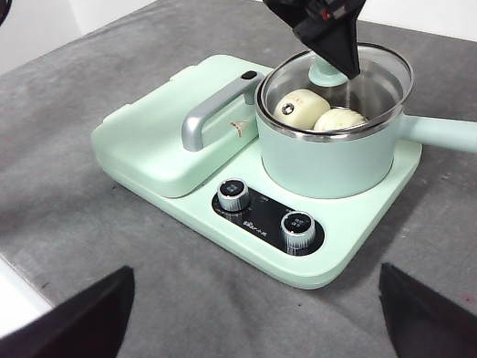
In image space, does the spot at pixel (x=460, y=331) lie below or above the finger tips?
below
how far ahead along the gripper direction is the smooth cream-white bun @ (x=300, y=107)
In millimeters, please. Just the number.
341
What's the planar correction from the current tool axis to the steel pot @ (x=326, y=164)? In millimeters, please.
right: 70, down: 61
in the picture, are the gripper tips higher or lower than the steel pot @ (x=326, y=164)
lower
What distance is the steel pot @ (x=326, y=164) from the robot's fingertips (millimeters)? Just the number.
295
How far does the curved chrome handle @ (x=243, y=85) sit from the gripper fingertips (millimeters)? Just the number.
396
